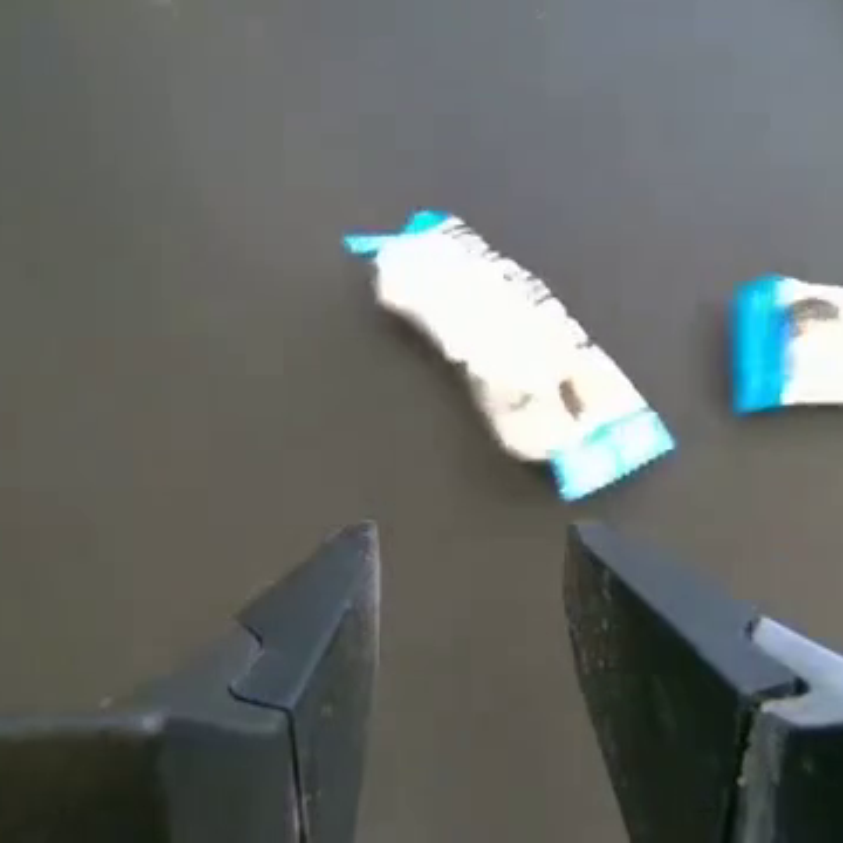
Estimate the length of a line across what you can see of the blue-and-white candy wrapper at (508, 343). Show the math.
Actual span ≈ 2.9 cm
Edge pixels: (468, 378), (557, 302)
Apparent span = √((557 − 468)² + (378 − 302)²) = 117 px
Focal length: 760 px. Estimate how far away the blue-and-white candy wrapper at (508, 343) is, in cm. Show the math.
Distance from the camera = focal length × actual span ÷ apparent span = 760 × 2.9 ÷ 117 = 18.8 cm
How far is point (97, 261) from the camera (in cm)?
21.9
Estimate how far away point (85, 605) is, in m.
0.19
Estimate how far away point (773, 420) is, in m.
0.19
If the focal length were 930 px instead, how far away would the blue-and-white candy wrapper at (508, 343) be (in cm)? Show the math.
Distance from the camera = focal length × actual span ÷ apparent span = 930 × 2.9 ÷ 117 = 23.1 cm
